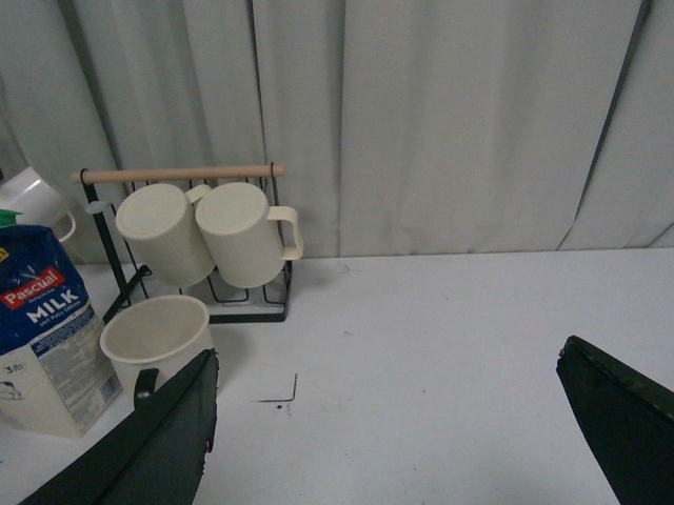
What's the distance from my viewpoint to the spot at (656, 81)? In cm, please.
around 47 centimetres
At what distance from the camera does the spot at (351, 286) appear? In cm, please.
around 57 centimetres
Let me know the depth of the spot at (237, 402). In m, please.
around 0.41 metres
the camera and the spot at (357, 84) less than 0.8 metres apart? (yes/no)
yes
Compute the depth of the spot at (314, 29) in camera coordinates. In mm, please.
around 447 millimetres
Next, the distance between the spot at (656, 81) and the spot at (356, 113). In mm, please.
around 344 millimetres
